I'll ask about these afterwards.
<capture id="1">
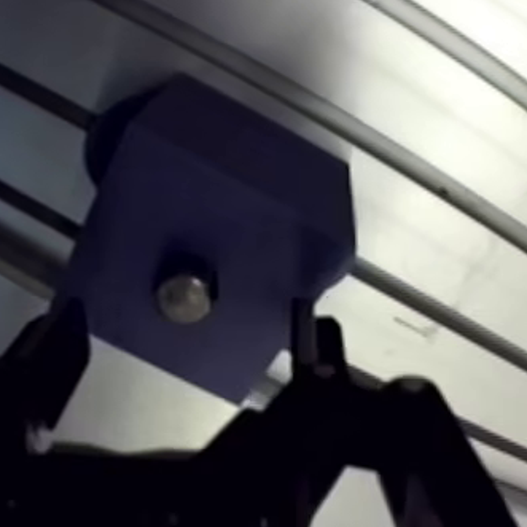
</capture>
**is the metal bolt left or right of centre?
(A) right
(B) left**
B

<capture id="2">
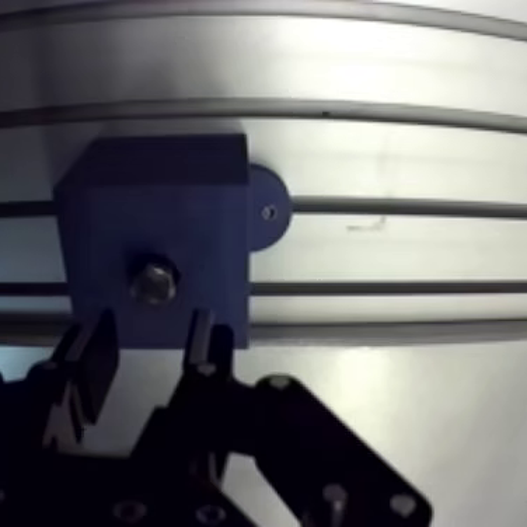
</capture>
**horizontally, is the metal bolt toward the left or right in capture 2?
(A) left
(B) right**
A

